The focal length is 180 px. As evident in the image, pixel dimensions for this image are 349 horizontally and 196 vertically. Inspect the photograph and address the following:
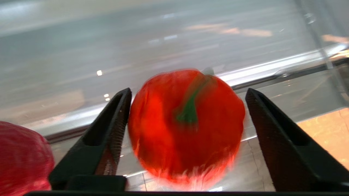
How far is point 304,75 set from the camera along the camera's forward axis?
231mm

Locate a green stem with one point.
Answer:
(188, 115)

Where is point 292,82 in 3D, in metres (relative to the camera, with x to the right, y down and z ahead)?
(0.155, -0.020, 0.229)

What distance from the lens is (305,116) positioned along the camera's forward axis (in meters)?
0.22

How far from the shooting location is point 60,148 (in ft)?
0.64

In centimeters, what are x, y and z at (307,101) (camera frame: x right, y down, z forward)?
(17.2, 0.5, 22.6)

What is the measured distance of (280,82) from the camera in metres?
0.23

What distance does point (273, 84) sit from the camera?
0.23 m

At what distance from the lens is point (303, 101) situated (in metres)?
0.23

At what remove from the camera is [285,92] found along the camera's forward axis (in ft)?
0.74

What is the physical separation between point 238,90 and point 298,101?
8.1 centimetres

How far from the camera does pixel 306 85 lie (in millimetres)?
229
